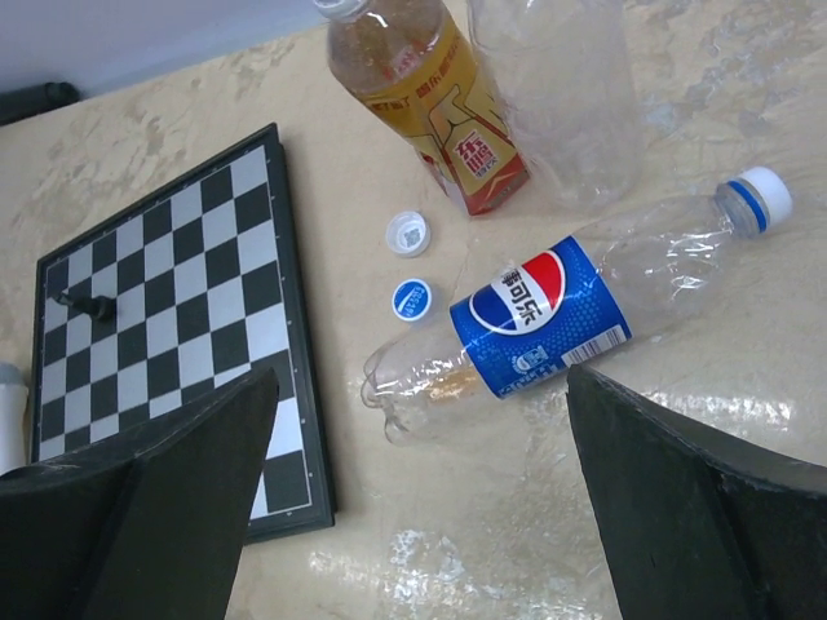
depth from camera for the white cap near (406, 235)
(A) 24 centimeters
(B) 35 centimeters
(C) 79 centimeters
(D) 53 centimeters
(B) 35 centimeters
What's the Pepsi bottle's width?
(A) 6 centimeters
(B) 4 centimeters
(A) 6 centimeters
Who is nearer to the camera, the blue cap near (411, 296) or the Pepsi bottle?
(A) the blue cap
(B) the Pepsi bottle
(B) the Pepsi bottle
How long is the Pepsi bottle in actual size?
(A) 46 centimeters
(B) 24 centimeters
(B) 24 centimeters
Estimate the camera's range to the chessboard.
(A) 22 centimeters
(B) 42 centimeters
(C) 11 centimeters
(B) 42 centimeters
